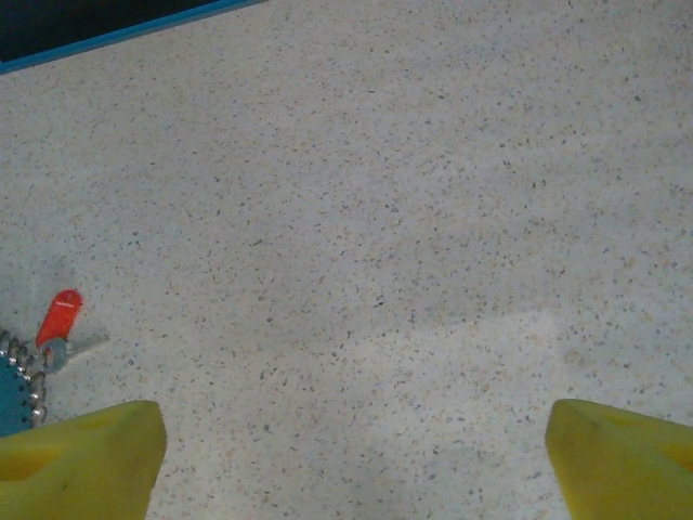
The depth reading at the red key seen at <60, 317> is 0.309m.
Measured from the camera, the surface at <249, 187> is 0.332m away.
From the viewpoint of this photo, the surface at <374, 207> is 0.302m away.
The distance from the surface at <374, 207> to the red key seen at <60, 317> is 0.244m.
